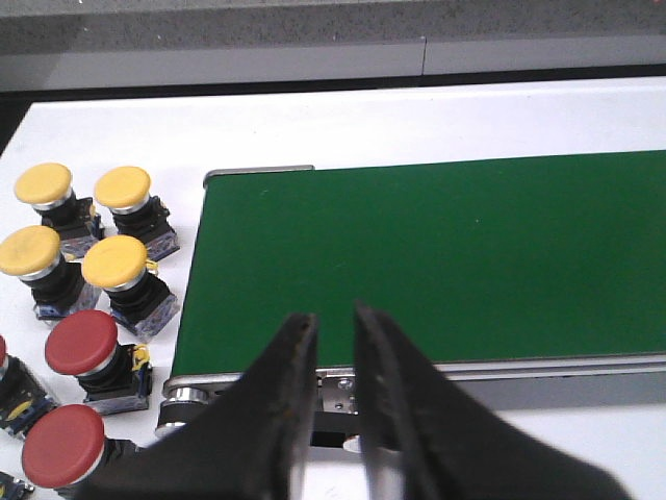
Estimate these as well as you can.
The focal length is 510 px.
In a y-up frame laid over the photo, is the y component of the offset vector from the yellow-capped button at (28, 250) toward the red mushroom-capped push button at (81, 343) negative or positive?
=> Negative
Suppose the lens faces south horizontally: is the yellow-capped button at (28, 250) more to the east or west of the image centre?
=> East
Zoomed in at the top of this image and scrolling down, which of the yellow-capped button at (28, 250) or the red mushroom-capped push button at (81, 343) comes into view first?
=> The yellow-capped button
